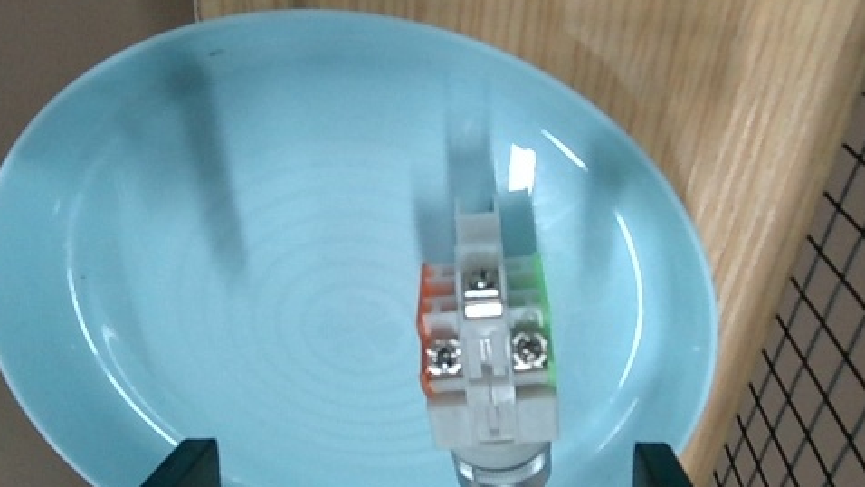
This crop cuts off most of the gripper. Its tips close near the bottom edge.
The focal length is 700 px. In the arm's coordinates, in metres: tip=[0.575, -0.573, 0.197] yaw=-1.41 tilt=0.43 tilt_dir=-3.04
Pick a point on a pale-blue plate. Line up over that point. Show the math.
Pale-blue plate: at (158, 315)
Going straight down, the gripper lands at: (438, 356)
Error right in the image ≈ -0.079 m
Error up in the image ≈ 0.015 m
Image right, in the arm's axes = (cos(yaw), sin(yaw)) = (cos(-1.41), sin(-1.41)) = (0.160, -0.987)
Image up, in the arm's axes = (-sin(yaw), cos(yaw)) = (0.987, 0.160)
Move = error right × image right + error up × image up = -0.079 × (0.160, -0.987) + 0.015 × (0.987, 0.160) = (0.002, 0.080) m
Goal = tip + move = (0.575, -0.573) + (0.002, 0.080) = (0.577, -0.493) m
Length of the move = √(0.002² + 0.080²) = 0.080 m
Lined up before moving (within 0.02 m)? 0.080 ≥ 0.02, so no
